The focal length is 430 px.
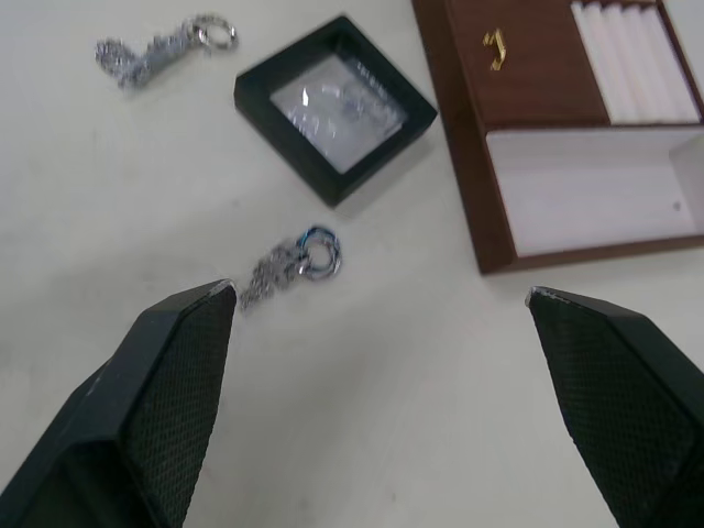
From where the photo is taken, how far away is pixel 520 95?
205 millimetres

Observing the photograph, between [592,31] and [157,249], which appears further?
[592,31]

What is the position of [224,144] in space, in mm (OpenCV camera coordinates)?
(-56, -52, 192)

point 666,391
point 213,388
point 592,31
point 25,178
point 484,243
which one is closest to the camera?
point 666,391

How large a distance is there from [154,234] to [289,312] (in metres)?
0.06

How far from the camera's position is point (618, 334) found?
0.07 metres

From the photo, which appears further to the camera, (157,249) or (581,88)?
(581,88)

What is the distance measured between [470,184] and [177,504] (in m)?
0.18

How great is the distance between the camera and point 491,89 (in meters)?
0.20

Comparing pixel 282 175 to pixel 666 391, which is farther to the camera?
pixel 282 175

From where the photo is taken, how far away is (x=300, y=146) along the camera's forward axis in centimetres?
18.5

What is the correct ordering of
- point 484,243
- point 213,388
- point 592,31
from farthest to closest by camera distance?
point 592,31 > point 484,243 > point 213,388

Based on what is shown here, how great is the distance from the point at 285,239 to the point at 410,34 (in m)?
0.14

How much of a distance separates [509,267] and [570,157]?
0.09 meters

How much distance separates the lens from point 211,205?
183mm

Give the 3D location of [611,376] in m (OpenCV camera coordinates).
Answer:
(0.044, 0.020, 0.073)

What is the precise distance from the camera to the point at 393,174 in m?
0.21

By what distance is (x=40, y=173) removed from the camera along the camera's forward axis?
0.551 feet

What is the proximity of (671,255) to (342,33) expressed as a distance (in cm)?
22.2

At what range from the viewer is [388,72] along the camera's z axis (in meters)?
0.21

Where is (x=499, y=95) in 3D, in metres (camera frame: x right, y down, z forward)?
(0.070, -0.079, 0.202)

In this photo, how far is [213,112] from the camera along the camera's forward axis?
0.637 ft

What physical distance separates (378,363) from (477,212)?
0.09 m
